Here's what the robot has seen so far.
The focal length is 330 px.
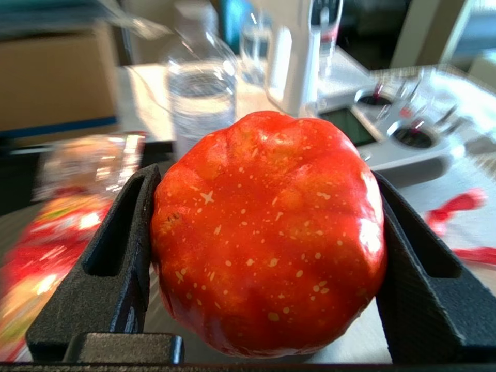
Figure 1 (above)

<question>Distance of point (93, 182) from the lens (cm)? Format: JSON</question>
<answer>{"answer_cm": 34.3}</answer>
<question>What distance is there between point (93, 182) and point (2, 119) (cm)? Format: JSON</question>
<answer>{"answer_cm": 21.7}</answer>
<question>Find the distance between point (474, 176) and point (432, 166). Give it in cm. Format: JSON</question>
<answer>{"answer_cm": 9.0}</answer>
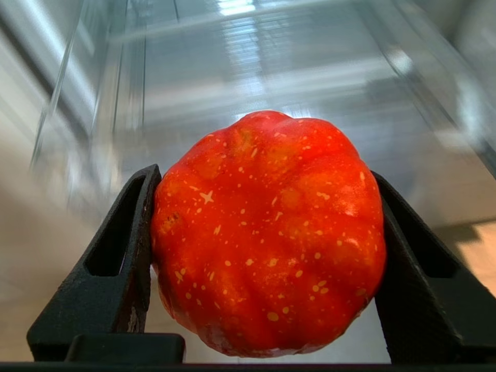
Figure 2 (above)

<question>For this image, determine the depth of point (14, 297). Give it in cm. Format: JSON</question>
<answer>{"answer_cm": 111.0}</answer>
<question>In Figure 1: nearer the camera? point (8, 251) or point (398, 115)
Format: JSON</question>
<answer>{"answer": "point (8, 251)"}</answer>
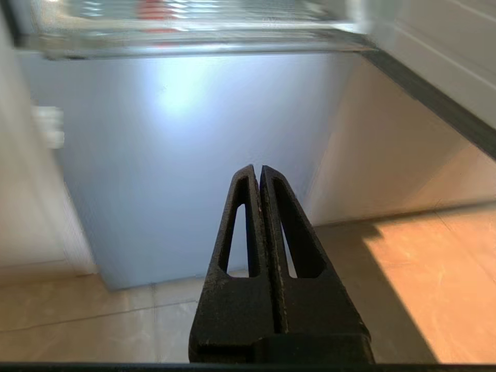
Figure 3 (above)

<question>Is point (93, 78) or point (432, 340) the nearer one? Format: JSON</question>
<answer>{"answer": "point (93, 78)"}</answer>
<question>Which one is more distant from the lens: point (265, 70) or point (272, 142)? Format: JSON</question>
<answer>{"answer": "point (272, 142)"}</answer>
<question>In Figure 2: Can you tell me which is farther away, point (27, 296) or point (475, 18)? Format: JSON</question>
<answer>{"answer": "point (27, 296)"}</answer>
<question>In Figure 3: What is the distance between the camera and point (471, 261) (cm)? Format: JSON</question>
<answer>{"answer_cm": 129.2}</answer>
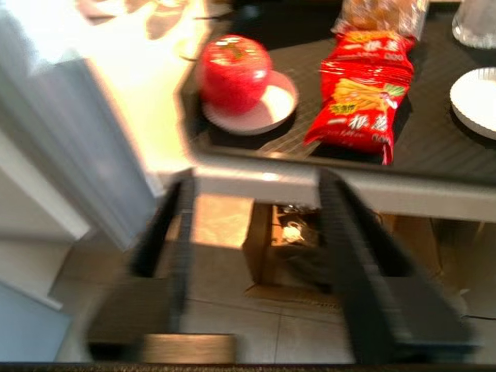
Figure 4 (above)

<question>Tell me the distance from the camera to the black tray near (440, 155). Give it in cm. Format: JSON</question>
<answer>{"answer_cm": 34.0}</answer>
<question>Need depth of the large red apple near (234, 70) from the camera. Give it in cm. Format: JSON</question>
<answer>{"answer_cm": 35.2}</answer>
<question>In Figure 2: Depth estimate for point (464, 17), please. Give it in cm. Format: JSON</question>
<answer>{"answer_cm": 38.6}</answer>
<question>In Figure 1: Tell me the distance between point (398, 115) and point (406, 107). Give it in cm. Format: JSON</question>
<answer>{"answer_cm": 2.8}</answer>
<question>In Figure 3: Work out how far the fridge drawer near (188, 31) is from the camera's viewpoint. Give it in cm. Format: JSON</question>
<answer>{"answer_cm": 57.4}</answer>
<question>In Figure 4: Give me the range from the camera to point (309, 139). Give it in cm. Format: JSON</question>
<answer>{"answer_cm": 35.1}</answer>
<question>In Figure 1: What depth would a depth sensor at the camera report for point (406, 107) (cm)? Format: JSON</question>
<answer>{"answer_cm": 48.2}</answer>
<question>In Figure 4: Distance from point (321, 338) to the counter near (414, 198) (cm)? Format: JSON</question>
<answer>{"answer_cm": 83.9}</answer>
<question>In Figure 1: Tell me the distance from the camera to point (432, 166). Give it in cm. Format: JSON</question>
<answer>{"answer_cm": 41.8}</answer>
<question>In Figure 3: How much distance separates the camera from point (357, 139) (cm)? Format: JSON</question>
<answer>{"answer_cm": 96.7}</answer>
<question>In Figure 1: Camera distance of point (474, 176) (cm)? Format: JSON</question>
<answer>{"answer_cm": 46.3}</answer>
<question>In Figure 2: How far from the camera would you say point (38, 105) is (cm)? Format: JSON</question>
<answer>{"answer_cm": 50.0}</answer>
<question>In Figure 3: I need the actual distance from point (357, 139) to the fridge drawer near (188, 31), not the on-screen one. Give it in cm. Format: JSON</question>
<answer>{"answer_cm": 58.5}</answer>
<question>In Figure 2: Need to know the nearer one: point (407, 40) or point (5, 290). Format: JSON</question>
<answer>{"answer": "point (407, 40)"}</answer>
